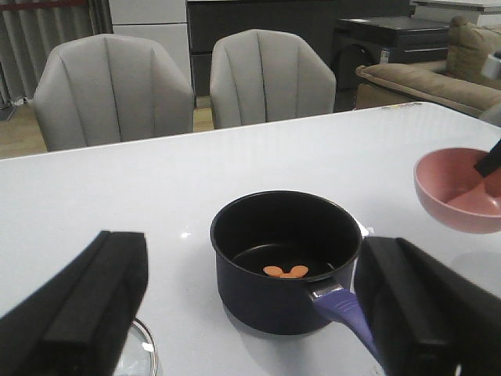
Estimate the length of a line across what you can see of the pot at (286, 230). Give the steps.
True size ≈ 17.6 cm
Edges: (283, 191), (297, 334)
Size in the image = √((297 - 283)² + (334 - 191)²) = 144 px
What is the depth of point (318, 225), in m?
0.495
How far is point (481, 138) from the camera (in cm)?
90.0
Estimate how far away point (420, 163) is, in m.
0.504
